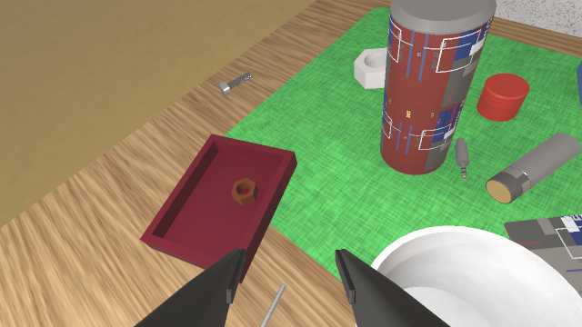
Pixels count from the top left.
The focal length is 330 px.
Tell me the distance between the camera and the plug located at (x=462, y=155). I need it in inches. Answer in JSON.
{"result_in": 10.2}
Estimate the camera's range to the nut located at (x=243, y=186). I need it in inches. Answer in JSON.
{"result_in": 11.0}
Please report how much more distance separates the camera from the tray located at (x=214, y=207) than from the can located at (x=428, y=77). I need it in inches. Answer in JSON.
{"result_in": 3.6}
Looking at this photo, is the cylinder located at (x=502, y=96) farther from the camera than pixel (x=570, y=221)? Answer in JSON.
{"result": true}
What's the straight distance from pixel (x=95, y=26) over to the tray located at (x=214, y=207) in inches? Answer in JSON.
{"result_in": 89.1}
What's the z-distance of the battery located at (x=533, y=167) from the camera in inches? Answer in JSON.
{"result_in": 9.0}
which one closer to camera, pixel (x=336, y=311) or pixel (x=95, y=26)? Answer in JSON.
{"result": "pixel (x=336, y=311)"}
